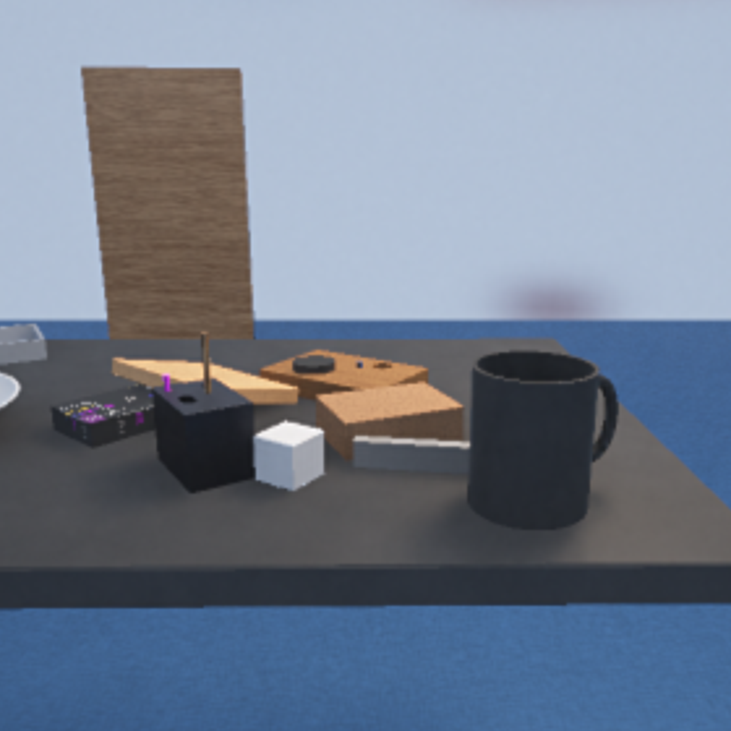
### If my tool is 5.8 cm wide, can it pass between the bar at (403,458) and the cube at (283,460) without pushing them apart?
no

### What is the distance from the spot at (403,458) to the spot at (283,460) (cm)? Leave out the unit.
10.0

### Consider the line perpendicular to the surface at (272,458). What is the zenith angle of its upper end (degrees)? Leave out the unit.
90

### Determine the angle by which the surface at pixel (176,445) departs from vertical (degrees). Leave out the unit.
0

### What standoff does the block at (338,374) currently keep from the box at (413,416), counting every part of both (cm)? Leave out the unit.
2.1

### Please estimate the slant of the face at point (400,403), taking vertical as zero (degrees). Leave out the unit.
88

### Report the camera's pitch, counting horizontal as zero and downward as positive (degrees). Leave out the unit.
15

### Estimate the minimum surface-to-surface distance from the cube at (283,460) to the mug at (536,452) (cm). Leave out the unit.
11.8

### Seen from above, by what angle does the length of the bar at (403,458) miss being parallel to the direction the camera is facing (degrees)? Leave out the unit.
80

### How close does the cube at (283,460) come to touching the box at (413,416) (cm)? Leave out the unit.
3.2

